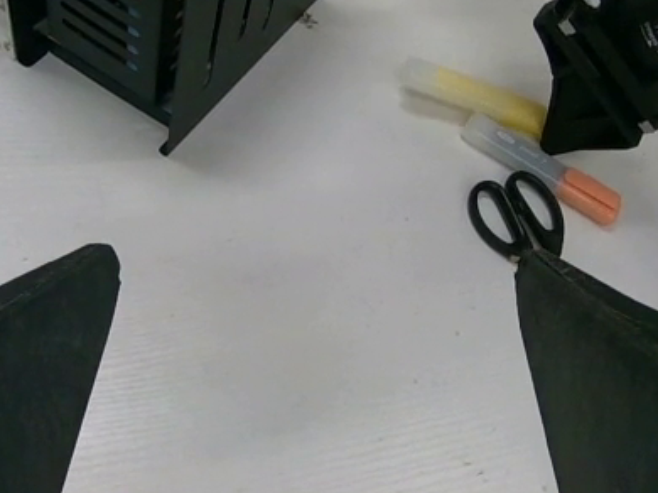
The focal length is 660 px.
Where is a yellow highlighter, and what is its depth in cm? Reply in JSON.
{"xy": [518, 113], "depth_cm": 45.6}
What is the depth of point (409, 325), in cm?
36.3
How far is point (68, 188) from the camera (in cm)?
35.3
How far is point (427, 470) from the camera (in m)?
0.323
